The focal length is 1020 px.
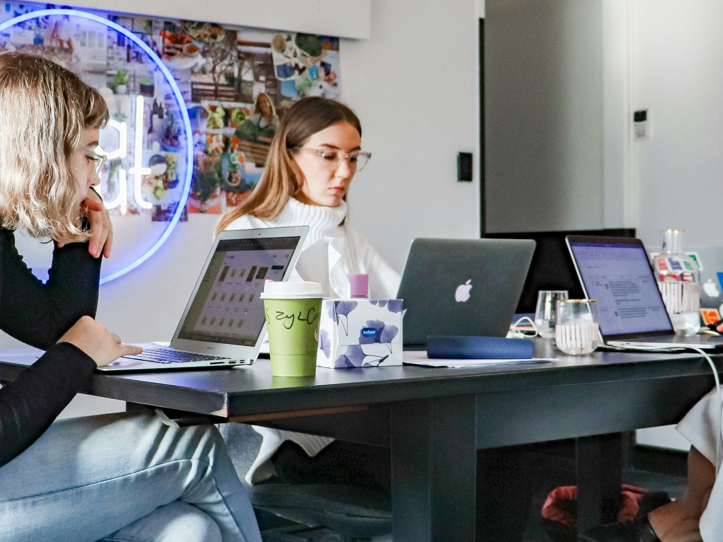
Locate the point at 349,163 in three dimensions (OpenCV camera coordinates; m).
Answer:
(-0.03, -0.30, 2.86)

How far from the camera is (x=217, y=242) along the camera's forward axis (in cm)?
193

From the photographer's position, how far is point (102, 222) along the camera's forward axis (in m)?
1.80

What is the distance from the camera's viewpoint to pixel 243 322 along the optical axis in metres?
1.69

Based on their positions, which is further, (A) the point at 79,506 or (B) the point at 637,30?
(B) the point at 637,30

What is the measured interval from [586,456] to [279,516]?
2.51 feet

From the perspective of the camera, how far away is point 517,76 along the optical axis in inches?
209

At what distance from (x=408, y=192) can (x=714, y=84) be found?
58.3 inches

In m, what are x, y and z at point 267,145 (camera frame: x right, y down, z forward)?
(-0.35, -0.46, 3.80)

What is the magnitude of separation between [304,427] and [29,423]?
464 millimetres

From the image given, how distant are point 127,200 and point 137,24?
615 mm

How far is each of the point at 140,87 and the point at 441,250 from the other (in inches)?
78.1

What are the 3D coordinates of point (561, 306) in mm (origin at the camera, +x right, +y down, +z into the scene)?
(375, 66, 1895)

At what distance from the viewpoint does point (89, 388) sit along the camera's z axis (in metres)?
1.47

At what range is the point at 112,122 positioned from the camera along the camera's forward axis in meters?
3.50

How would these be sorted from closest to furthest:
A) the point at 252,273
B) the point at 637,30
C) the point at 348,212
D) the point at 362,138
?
the point at 252,273 < the point at 348,212 < the point at 362,138 < the point at 637,30

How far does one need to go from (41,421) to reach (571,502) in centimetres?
196

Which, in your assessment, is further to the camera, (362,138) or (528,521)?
(362,138)

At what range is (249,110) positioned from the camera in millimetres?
3776

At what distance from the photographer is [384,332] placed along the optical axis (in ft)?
5.11

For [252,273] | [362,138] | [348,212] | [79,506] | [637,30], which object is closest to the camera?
[79,506]

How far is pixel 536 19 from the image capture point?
524 cm

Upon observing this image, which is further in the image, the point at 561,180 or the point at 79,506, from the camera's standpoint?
the point at 561,180
